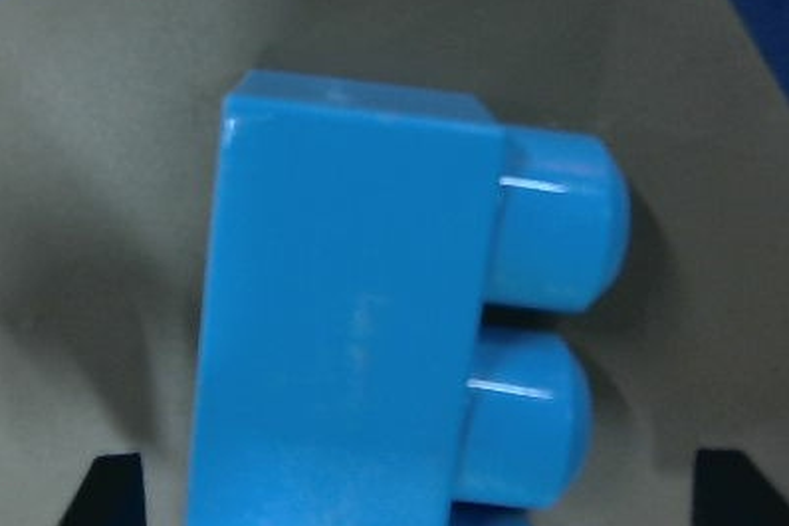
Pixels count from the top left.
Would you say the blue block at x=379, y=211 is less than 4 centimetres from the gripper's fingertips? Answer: Nope
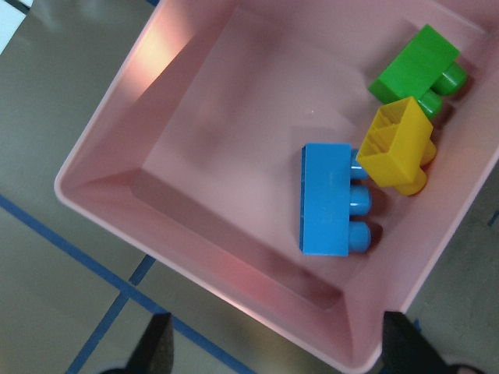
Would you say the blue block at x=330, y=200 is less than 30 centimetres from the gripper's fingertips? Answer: Yep
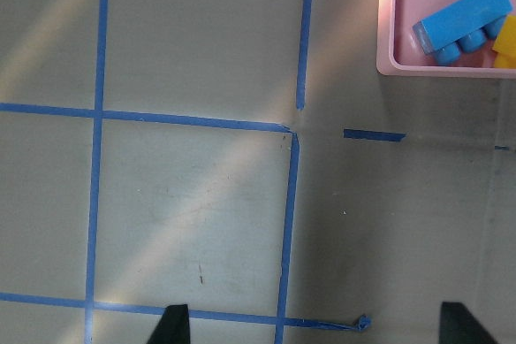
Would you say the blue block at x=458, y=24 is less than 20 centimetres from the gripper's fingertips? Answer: Nope
